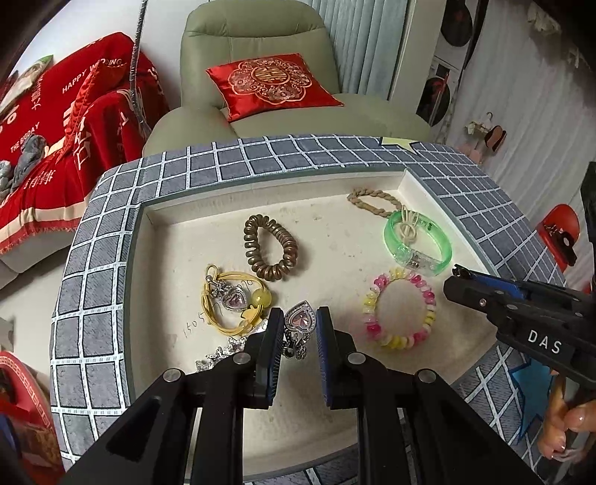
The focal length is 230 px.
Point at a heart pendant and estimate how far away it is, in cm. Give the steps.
Location: (234, 300)
Edges: (225, 308), (246, 292)
Size in the image = √((246 - 225)² + (308 - 292)²) = 26 px
Actual size ≈ 1.8 cm
Distance from the camera = focal length × actual size / size in the image = 230 × 1.8 / 26 = 15.9 cm
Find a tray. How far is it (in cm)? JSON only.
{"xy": [183, 234], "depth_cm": 18.7}
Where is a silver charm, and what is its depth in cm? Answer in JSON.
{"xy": [301, 320], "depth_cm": 13.0}
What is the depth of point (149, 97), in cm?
72.8
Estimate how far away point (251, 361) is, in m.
0.08
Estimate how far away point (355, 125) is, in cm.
61.2
